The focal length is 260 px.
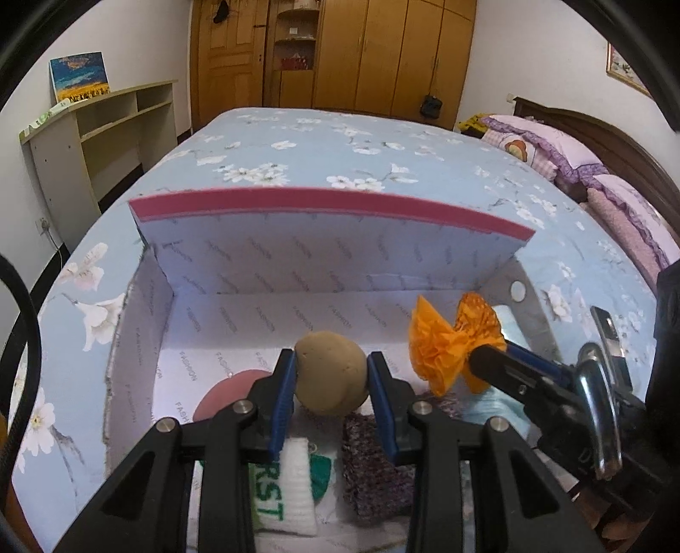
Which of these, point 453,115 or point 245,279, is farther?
point 453,115

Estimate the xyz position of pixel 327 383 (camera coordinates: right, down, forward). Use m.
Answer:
(-0.001, 0.042, 0.114)

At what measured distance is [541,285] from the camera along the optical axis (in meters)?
0.242

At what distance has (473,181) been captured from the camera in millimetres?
510

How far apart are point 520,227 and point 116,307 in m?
0.322

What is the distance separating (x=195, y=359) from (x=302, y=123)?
2.501 feet

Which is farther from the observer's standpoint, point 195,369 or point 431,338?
point 195,369

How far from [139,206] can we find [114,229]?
22.6cm

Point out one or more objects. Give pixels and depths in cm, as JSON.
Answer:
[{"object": "open white box", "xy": [272, 272], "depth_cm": 17.6}, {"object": "knitted white pouch", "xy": [293, 494], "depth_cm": 8.8}, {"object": "orange paper bow", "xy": [450, 345], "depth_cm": 11.0}, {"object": "tan potato-shaped ball", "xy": [330, 373], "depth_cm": 11.3}]

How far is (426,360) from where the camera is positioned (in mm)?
115

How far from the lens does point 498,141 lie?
1.037 metres

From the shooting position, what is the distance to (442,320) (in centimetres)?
12.0

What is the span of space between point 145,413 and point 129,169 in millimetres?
2091

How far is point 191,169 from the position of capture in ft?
1.224

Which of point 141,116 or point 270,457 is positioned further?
point 141,116

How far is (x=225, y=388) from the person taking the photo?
114mm

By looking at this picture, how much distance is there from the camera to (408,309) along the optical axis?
0.652 ft

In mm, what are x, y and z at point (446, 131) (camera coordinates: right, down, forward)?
(628, -847, 1096)
